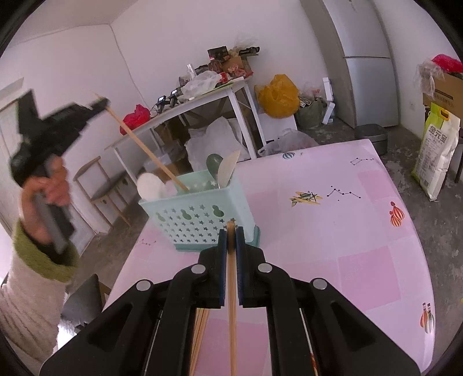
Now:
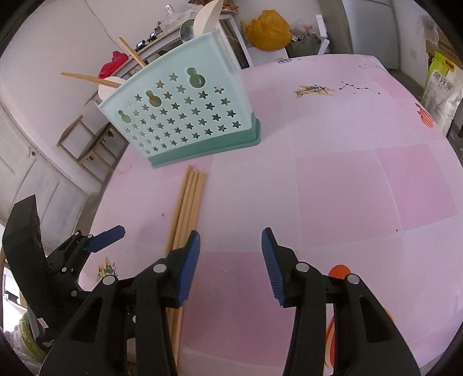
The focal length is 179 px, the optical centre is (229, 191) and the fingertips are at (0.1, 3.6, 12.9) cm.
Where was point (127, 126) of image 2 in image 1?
[161, 223]
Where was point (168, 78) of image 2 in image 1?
[198, 207]
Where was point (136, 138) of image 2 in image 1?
[167, 231]
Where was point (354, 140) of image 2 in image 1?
[325, 251]
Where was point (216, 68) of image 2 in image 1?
[231, 209]
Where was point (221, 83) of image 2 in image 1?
[234, 217]
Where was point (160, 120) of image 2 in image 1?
[188, 227]
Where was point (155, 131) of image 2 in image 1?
[183, 231]
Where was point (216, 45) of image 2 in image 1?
[232, 195]
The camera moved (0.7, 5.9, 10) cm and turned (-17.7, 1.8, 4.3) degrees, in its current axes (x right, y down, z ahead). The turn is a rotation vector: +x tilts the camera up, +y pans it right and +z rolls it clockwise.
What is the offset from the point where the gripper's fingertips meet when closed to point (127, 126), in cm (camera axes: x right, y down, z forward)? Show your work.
In image 1: (161, 223)
Lens distortion: too large to triangulate
Estimated depth ≈ 19.7 cm
Right of the camera ≈ -13.5 cm
Down from the camera ≈ -8.6 cm
From the fingertips = (right, down, depth) − fingertips = (-13.5, -8.6, 19.7) − (0.1, 3.6, 12.9) = (-13.6, -12.2, 6.8) cm
Would the fingertips close on that exact spot? no
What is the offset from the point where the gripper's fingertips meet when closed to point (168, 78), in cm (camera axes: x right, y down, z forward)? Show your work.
In image 1: (198, 207)
Lens distortion: too large to triangulate
Estimated depth ≈ 14.1 cm
Right of the camera ≈ -6.0 cm
Down from the camera ≈ -10.9 cm
From the fingertips = (right, down, depth) − fingertips = (-6.0, -10.9, 14.1) − (0.1, 3.6, 12.9) = (-6.1, -14.5, 1.2) cm
Would the fingertips close on that exact spot? no
